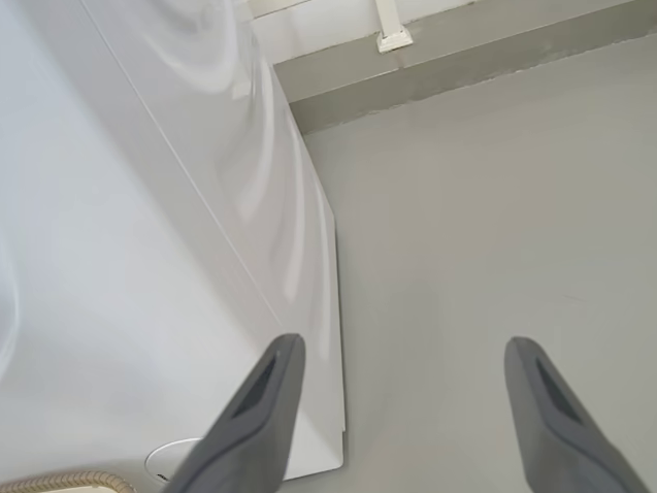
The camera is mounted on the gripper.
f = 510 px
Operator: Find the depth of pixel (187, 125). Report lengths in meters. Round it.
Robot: Approximately 0.33 m.
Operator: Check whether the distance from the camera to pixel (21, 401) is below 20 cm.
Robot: Nope.
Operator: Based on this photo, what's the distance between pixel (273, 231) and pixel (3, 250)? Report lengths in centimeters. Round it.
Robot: Approximately 20 cm.
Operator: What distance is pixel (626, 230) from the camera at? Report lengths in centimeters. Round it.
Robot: Approximately 54 cm.
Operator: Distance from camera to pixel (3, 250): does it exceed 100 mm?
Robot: Yep.
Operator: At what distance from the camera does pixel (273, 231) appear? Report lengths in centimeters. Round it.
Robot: Approximately 44 cm.
